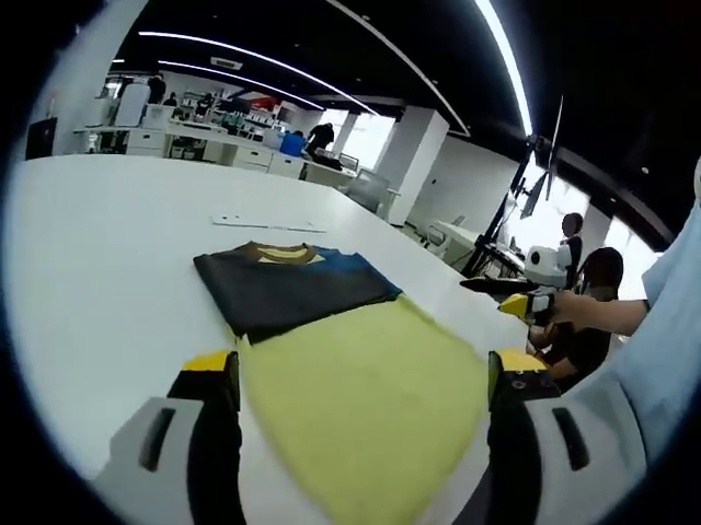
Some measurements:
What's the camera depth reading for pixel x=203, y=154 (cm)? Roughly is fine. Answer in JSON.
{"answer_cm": 343}
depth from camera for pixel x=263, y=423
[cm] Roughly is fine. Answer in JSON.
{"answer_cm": 14}
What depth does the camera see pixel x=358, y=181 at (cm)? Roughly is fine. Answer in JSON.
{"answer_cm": 298}
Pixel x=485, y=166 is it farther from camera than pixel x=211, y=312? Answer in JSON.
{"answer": true}
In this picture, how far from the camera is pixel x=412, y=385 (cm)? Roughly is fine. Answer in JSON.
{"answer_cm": 24}
